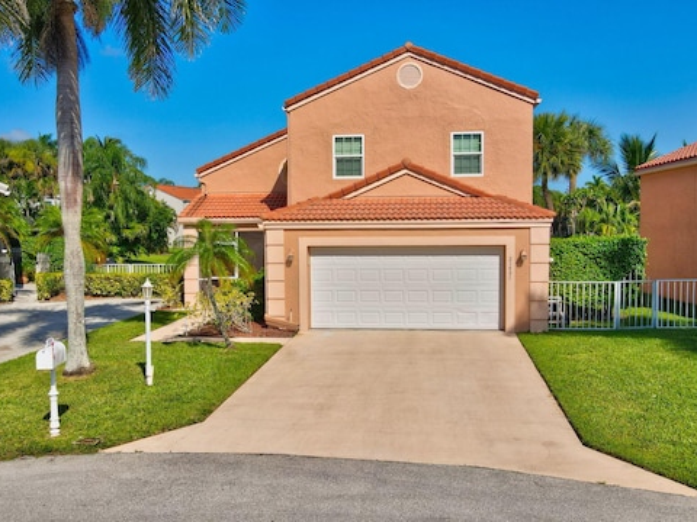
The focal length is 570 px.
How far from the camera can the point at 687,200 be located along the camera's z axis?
18.6m

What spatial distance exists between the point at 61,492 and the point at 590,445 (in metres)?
5.98

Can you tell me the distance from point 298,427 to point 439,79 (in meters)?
11.8

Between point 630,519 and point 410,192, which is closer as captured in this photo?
point 630,519

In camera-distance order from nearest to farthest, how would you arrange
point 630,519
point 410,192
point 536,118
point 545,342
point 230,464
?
point 630,519 < point 230,464 < point 545,342 < point 410,192 < point 536,118

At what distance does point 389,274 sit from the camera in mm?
14812

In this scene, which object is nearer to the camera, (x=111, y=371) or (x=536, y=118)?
(x=111, y=371)

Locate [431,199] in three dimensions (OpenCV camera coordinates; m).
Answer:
(2.25, -1.66, 15.39)

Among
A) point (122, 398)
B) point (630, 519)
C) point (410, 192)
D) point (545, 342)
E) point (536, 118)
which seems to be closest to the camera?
point (630, 519)

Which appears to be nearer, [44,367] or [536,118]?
[44,367]

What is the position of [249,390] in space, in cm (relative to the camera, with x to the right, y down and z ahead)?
(-168, 219, 965)

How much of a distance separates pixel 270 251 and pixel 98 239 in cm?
1232

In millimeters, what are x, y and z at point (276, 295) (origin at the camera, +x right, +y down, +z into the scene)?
(-1876, 891, 14945)

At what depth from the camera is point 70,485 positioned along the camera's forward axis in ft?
19.6

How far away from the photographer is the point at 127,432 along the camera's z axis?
24.5ft

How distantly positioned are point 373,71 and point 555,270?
781cm

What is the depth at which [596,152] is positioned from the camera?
32.5m

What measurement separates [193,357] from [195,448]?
5.05 metres

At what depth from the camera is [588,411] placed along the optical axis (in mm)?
8184

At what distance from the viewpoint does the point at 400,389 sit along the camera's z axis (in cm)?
960

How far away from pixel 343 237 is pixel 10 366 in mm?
7833

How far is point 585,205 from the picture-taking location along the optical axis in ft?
93.9

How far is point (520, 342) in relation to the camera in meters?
13.1
